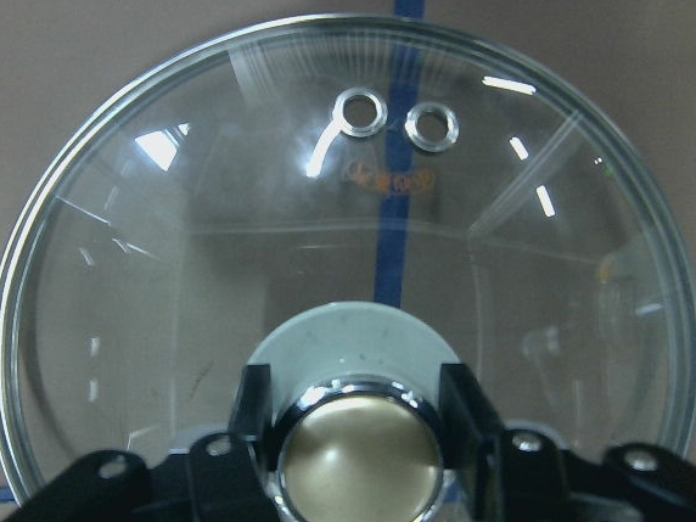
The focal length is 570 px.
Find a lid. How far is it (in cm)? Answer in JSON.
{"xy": [299, 164], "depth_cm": 18.9}
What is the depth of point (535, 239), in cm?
20.2
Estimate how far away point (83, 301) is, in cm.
19.7
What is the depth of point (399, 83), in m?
0.184
